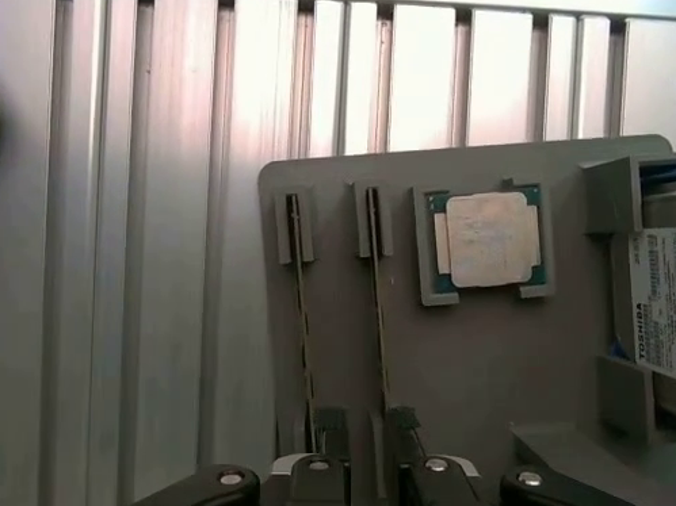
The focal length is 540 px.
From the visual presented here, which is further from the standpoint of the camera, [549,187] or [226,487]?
[549,187]

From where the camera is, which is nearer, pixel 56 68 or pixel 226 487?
pixel 226 487

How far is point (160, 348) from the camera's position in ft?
0.87

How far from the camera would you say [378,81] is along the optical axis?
0.27m

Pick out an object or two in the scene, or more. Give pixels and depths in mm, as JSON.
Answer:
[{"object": "holder", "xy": [468, 384], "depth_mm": 263}, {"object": "square silver processor", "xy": [488, 238], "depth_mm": 249}]

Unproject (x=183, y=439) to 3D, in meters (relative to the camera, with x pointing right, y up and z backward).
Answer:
(-0.077, -0.094, -0.265)

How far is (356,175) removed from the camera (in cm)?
26.1

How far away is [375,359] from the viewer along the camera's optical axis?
0.26m

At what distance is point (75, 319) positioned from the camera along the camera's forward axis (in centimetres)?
26.3

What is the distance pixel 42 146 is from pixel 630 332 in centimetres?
29.6

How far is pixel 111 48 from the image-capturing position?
263mm

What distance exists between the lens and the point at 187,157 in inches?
10.43

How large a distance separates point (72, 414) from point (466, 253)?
0.21 meters

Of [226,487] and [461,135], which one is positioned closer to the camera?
[226,487]

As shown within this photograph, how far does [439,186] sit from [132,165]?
0.15m

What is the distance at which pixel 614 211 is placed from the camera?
9.52 inches

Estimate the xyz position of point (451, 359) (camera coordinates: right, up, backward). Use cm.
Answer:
(5.6, -5.2, -26.3)
